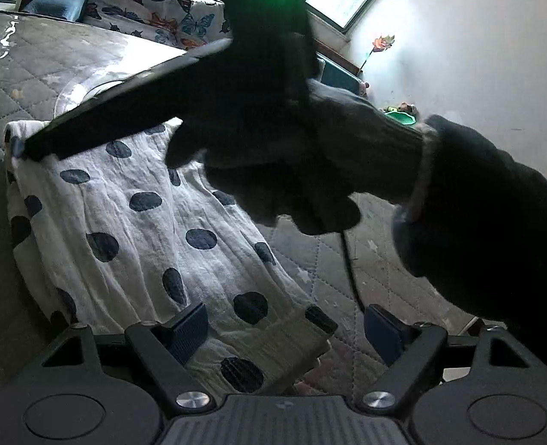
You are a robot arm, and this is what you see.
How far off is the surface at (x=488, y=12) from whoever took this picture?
I'd estimate 1768 mm.

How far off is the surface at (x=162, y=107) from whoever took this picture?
I'd estimate 135 mm.

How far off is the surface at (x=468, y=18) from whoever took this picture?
I'd estimate 1918 mm.

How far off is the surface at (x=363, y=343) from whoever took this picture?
I'd estimate 260 mm.

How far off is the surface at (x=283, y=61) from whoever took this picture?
I'd estimate 120 mm.

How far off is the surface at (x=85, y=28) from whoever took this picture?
I'd estimate 436 mm.

